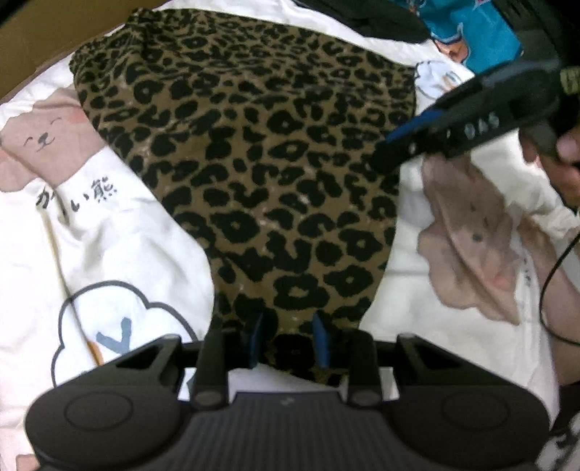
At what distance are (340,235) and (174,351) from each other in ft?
0.395

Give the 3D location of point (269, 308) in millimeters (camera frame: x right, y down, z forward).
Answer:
(-11, 32, 151)

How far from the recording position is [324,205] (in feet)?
0.561

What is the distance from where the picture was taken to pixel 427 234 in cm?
19.0

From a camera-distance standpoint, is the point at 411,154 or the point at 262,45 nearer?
the point at 411,154

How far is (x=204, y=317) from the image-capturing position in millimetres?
152

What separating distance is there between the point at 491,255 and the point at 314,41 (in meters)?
0.296

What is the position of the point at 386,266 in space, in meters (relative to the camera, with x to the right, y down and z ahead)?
(0.069, 0.010, 0.178)

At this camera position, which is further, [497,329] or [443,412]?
[497,329]

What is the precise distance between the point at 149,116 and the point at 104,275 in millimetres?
123

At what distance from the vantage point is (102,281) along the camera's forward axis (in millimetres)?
144

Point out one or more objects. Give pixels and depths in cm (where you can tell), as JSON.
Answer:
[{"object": "leopard-print skirt", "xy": [272, 163], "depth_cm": 17.6}, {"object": "brown board", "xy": [21, 47]}, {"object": "white bedsheet", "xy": [108, 236], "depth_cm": 15.3}, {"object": "blue patterned cloth", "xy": [471, 32]}, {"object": "black cable", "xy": [541, 302]}]

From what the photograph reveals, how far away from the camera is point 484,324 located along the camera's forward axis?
168mm

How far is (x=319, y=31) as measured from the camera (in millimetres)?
252

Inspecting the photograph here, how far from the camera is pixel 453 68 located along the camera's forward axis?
31.1 cm

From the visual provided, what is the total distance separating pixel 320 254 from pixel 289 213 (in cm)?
3.2

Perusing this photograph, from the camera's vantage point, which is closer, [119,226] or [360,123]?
[119,226]

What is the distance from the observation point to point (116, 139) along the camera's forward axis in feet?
0.507
